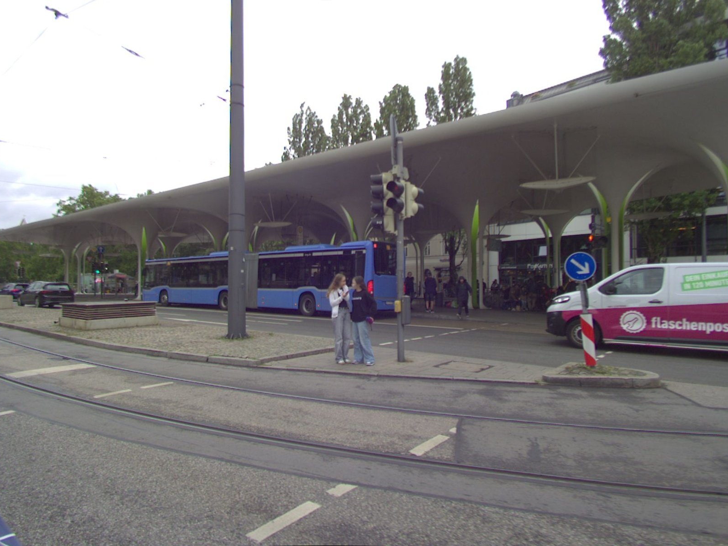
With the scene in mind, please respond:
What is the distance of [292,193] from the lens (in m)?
24.0

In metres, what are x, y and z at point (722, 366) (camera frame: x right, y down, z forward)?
(6.14, 1.57, 8.31)

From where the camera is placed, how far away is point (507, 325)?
16878mm

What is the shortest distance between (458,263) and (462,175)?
3184cm

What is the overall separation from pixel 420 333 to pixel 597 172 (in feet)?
38.5

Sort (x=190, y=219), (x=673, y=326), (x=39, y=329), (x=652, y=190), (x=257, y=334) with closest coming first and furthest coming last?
(x=673, y=326)
(x=257, y=334)
(x=39, y=329)
(x=652, y=190)
(x=190, y=219)

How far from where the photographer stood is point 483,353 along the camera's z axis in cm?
975

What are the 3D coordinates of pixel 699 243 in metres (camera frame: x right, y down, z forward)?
(26.20, -2.26, 37.77)

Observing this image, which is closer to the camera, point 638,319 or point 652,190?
point 638,319

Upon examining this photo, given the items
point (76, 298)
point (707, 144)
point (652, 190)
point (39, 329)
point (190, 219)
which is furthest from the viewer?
point (190, 219)

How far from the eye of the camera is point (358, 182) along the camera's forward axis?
73.5ft

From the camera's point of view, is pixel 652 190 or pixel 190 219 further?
pixel 190 219

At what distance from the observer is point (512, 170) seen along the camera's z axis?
22.5m

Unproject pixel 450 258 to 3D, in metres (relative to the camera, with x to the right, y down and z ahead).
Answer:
(10.18, -1.66, 55.14)

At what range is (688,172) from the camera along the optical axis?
2311 centimetres

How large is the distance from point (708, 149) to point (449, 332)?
9.92 m

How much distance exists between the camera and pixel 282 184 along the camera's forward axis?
21728 millimetres

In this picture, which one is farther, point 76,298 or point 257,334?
point 76,298

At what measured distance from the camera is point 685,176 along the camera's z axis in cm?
2391

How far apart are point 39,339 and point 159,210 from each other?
19.3 meters

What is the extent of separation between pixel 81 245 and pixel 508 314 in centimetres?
4426

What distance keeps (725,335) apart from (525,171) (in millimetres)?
14460

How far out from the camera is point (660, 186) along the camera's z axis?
2573cm
